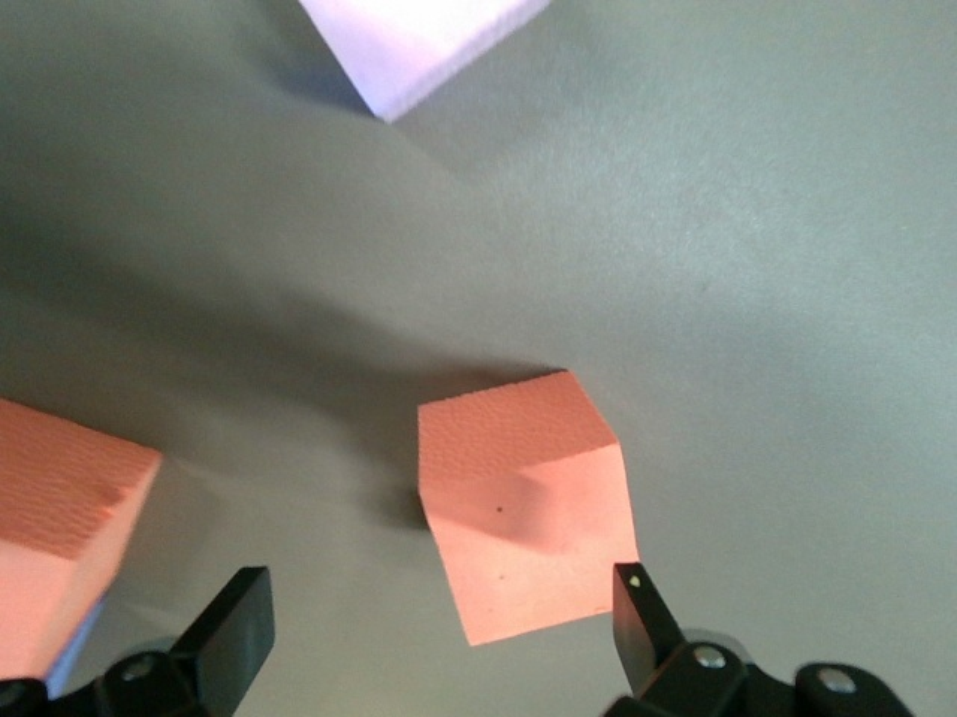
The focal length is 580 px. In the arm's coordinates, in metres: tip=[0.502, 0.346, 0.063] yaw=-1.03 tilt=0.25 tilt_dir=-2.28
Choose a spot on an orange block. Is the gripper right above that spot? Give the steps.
Orange block: pixel (524, 486)
Spot straight below the gripper: (442, 546)
Error right in the picture ≈ 0.024 m
Error up in the picture ≈ 0.019 m
Picture right, in the arm's axes = (cos(yaw), sin(yaw)) = (cos(-1.03), sin(-1.03)) = (0.515, -0.857)
Picture up, in the arm's axes = (-sin(yaw), cos(yaw)) = (0.857, 0.515)
Move = error right × picture right + error up × picture up = 0.024 × (0.515, -0.857) + 0.019 × (0.857, 0.515) = (0.029, -0.011) m
New position = tip + move = (0.502, 0.346) + (0.029, -0.011) = (0.531, 0.335) m
Distance to move = √(0.029² + (-0.011)²) = 0.031 m
Lined up (within 0.02 m)? 0.031 ≥ 0.02, so no
